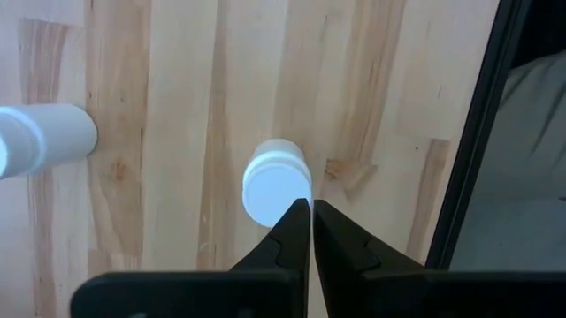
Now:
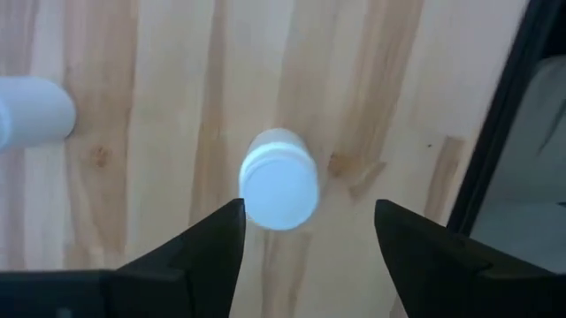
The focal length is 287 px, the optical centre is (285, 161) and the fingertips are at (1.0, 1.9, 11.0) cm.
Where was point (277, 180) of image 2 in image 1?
[274, 184]
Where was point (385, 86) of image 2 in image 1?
[372, 94]
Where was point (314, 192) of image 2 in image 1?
[308, 194]
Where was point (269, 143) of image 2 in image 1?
[268, 152]
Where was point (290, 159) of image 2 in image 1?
[285, 166]
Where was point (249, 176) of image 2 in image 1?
[250, 182]
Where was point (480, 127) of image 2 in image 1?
[462, 129]
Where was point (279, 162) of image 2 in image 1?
[276, 168]
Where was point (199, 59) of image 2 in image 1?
[204, 80]
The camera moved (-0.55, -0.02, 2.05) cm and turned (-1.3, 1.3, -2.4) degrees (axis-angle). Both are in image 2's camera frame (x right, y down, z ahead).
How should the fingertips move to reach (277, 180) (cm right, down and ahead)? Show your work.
Same point in image 1: (274, 184)
Lens distortion: small
Without the rotation = (274, 184) rotated by (1.3, -1.3, 2.4) degrees = (267, 177)
Shift in x = 267 − 277 = -10 px
Pixels from centre = 267 − 285 = -18 px
Depth = (focal length × move right − pixels from centre × move ahead) / shift = (287 × (-0.55) − (-18) × 2.05) / (-10) = (-157.85 − (-36.9)) / (-10) = -120.95 / (-10) = 12.1 cm
Right of the camera = (x − centre x) × depth / focal length = (277 − 285) × 12.1 / 287 = -0.3 cm
Down from the camera = (y − centre y) × depth / focal length = (180 − 161) × 12.1 / 287 = 0.8 cm
From the fingertips = (right, down, depth) − fingertips = (-0.3, 0.8, 12.1) − (1.0, 1.9, 11.0) = (-1.3, -1.1, 1.1) cm
Between the fingers? maybe
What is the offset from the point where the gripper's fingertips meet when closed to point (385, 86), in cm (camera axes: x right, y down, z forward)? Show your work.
Same point in image 1: (372, 94)
Lens distortion: small
Without the rotation = (372, 94) rotated by (1.3, -1.3, 2.4) degrees = (368, 91)
Shift in x = 368 − 385 = -17 px
Pixels from centre = 368 − 285 = 83 px
Depth = (focal length × move right − pixels from centre × move ahead) / shift = (287 × (-0.55) − 83 × 2.05) / (-17) = (-157.85 − 170.15) / (-17) = -328 / (-17) = 19.3 cm
Right of the camera = (x − centre x) × depth / focal length = (385 − 285) × 19.3 / 287 = 6.7 cm
Down from the camera = (y − centre y) × depth / focal length = (86 − 161) × 19.3 / 287 = -5.0 cm
From the fingertips = (right, down, depth) − fingertips = (6.7, -5.0, 19.3) − (1.0, 1.9, 11.0) = (5.7, -6.9, 8.3) cm
Between the fingers? no
